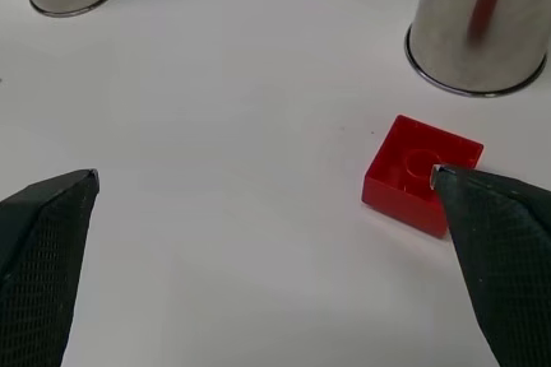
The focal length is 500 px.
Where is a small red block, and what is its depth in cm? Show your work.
Position in the image: (398, 190)
Endpoints: (398, 220), (439, 129)
Size in the image = sqrt((439 - 398)**2 + (220 - 129)**2) = 100 px
Actual size ~ 3.6 cm
Distance = focal length * actual size / size in the image = 500 * 3.6 / 100 = 18.0 cm
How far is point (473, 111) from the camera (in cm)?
21.3
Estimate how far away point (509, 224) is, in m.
0.077
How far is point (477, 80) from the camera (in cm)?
21.2
